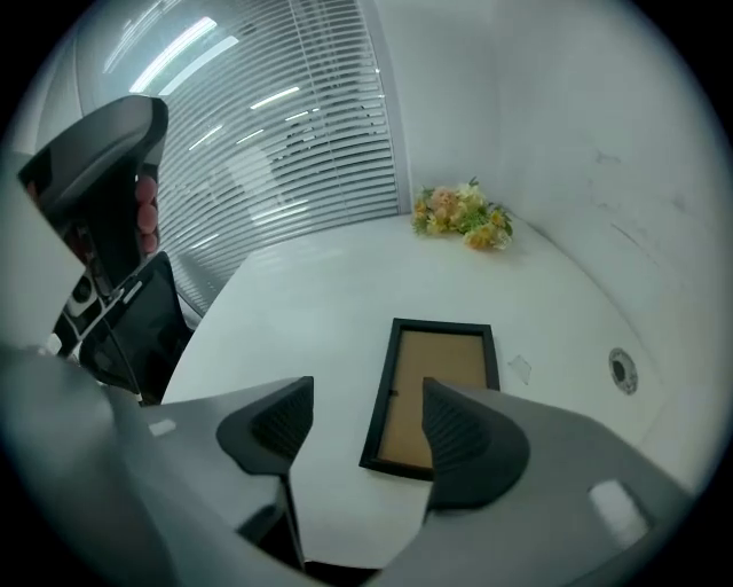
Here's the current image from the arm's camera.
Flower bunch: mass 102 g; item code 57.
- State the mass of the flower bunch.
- The flower bunch has a mass of 102 g.
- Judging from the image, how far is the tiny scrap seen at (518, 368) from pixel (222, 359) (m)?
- 0.407 meters
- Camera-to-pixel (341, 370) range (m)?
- 0.186 meters
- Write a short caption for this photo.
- Gripper above a frame on a white table
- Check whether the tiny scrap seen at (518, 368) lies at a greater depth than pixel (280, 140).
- nope
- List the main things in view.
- A black frame with a brown panel, a bunch of flowers, a white table, window blinds, a dark chair, a hand holding a black device, and gripper jaws are in view.
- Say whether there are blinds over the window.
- Yes, horizontal blinds cover the window.
